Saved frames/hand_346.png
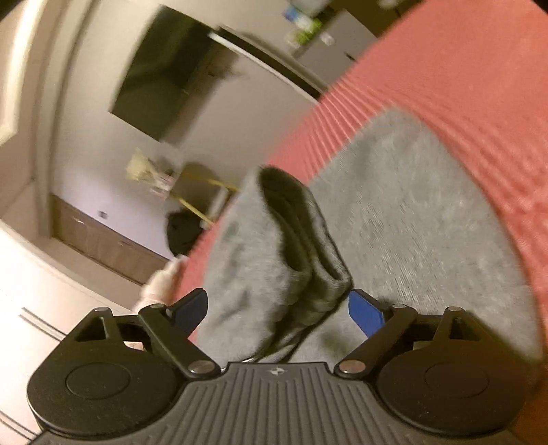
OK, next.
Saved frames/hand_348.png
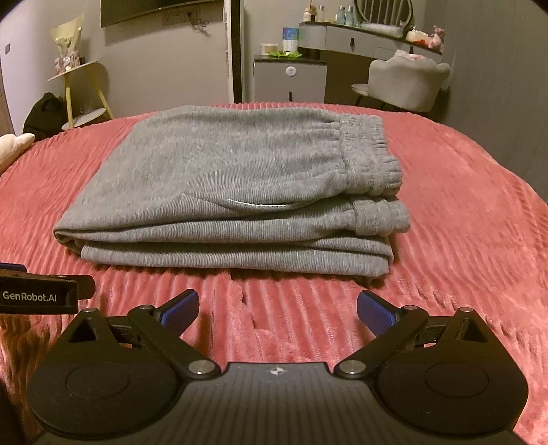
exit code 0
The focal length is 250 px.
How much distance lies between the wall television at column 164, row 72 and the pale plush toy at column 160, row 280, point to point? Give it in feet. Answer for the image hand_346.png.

Looks like 4.9 ft.

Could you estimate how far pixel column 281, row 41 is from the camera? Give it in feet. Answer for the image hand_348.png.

4.3 ft or so.

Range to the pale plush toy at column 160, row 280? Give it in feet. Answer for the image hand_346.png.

About 2.6 ft.

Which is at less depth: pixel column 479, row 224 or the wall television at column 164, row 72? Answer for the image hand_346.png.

Going with pixel column 479, row 224.

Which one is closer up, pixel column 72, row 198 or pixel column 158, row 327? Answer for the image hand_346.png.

The closer one is pixel column 158, row 327.

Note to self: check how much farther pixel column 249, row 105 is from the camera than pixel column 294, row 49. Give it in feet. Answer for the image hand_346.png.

It's 1.3 ft farther away.

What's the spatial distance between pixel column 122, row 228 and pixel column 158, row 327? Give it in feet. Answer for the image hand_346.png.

That's roughly 9.8 ft.

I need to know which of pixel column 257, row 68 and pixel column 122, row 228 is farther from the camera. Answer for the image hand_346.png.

It's pixel column 122, row 228.

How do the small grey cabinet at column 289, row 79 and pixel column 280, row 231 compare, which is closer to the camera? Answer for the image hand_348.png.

Pixel column 280, row 231.

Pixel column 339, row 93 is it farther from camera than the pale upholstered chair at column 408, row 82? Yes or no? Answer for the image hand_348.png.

yes

